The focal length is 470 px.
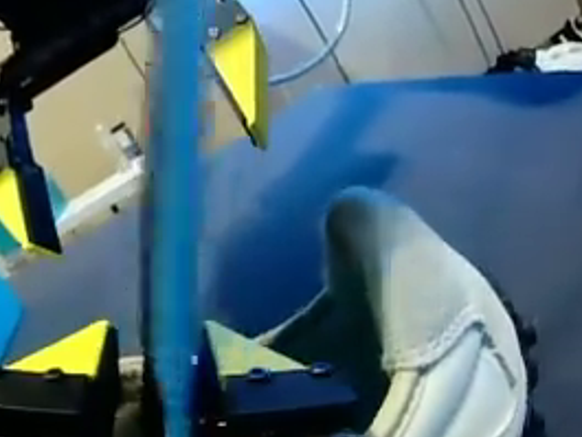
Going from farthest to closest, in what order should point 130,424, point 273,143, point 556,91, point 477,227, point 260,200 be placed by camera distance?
point 273,143
point 260,200
point 556,91
point 477,227
point 130,424

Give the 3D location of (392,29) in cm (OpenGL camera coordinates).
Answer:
(52.5, 86.8, -207.8)

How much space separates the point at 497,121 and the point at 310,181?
21.7 centimetres

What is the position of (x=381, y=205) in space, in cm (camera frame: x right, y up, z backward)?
(2.3, 0.3, -11.7)

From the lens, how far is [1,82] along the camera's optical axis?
17.1 cm

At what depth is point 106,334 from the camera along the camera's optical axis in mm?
108

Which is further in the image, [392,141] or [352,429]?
[392,141]

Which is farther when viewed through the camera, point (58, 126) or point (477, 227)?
point (58, 126)

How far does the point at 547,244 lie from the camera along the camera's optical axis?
230 millimetres

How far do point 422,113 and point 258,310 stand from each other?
0.304 m

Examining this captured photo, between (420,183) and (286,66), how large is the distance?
1.779 metres

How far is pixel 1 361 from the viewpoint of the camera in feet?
1.466

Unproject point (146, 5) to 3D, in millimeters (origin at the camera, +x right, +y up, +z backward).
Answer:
(-63, 97, -187)

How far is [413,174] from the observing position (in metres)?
0.394

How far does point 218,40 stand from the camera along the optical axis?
0.156 metres

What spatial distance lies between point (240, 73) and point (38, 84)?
0.107 m

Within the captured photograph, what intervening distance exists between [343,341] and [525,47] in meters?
2.645

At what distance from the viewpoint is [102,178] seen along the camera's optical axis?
82.00 inches

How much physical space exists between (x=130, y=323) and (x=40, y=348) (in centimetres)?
13.5

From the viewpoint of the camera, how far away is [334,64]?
208.5 centimetres

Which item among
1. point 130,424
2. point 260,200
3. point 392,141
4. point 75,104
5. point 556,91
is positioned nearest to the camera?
point 130,424

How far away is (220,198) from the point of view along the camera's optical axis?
630 millimetres

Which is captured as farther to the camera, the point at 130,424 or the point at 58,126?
the point at 58,126
